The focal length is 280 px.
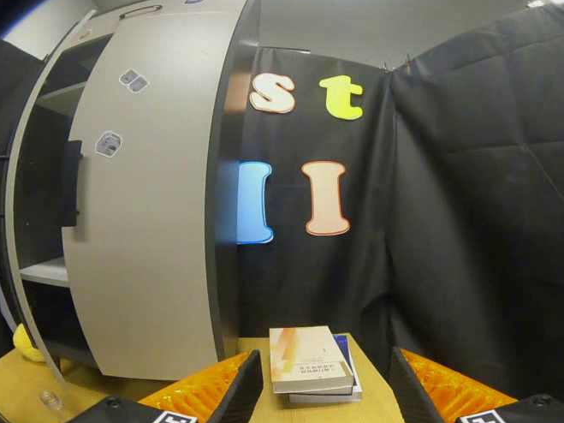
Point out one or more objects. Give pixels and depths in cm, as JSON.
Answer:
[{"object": "cabinet", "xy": [153, 205], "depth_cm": 40.6}]

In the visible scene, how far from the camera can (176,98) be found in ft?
1.32

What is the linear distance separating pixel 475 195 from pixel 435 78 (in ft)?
1.84

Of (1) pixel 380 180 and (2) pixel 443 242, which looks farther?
(1) pixel 380 180

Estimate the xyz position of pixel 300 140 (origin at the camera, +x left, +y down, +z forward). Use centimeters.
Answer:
(-6.3, -29.6, 97.1)

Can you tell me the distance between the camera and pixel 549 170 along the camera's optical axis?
409 millimetres

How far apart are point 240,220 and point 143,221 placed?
0.44 metres

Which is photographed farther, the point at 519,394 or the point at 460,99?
the point at 460,99

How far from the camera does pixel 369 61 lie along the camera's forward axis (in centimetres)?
111.1

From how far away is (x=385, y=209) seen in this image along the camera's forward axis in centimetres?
100.6

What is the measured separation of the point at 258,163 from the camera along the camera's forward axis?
87.1 centimetres

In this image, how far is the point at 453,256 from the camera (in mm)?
707

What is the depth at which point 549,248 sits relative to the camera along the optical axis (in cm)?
40.3

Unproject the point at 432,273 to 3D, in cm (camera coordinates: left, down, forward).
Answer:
(-49.1, 22.6, 76.9)

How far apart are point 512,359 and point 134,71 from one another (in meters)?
1.18

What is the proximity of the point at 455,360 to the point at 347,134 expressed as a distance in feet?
3.36

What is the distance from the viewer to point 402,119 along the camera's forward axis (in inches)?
38.85
